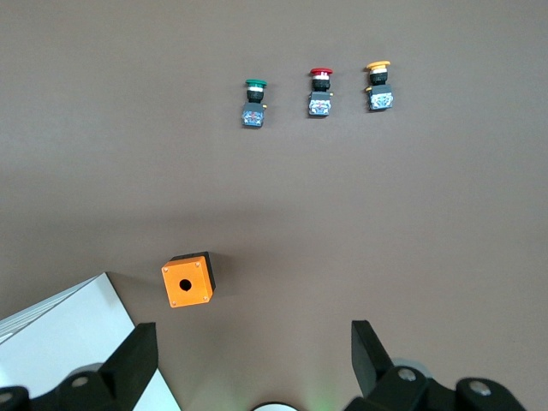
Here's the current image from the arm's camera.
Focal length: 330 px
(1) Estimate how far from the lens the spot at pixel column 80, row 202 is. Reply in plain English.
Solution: In this image, the depth of the spot at pixel column 80, row 202 is roughly 0.631 m.
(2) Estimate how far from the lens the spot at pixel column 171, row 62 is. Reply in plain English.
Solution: In this image, the depth of the spot at pixel column 171, row 62 is roughly 0.586 m.
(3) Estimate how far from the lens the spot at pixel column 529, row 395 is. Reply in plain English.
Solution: In this image, the depth of the spot at pixel column 529, row 395 is roughly 0.674 m.
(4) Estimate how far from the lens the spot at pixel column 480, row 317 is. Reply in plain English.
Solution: In this image, the depth of the spot at pixel column 480, row 317 is roughly 0.649 m.
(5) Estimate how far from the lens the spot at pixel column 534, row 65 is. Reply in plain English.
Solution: In this image, the depth of the spot at pixel column 534, row 65 is roughly 0.570 m.
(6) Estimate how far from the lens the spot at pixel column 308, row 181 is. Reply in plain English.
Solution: In this image, the depth of the spot at pixel column 308, row 181 is roughly 0.614 m.
